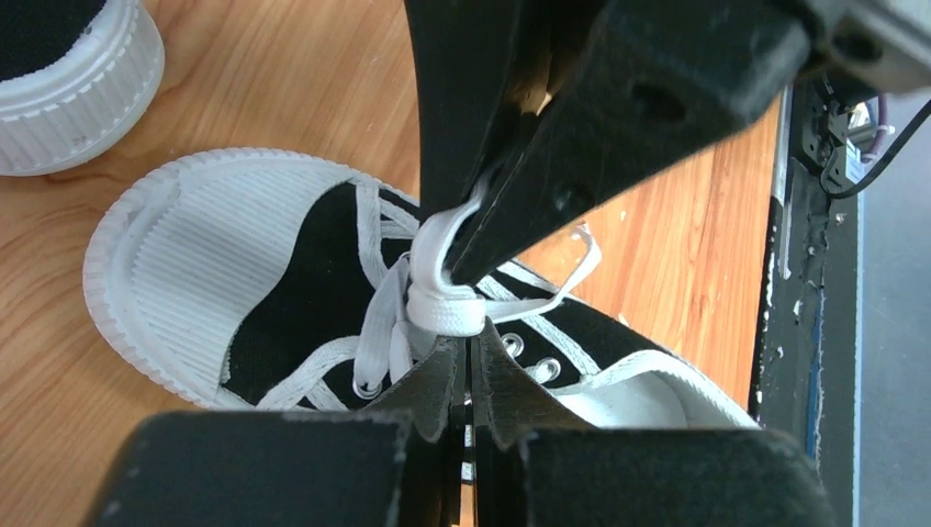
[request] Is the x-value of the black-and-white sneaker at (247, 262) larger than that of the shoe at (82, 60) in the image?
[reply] yes
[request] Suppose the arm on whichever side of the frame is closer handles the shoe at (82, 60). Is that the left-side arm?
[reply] yes
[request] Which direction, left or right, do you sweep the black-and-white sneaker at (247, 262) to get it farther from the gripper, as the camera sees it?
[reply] left
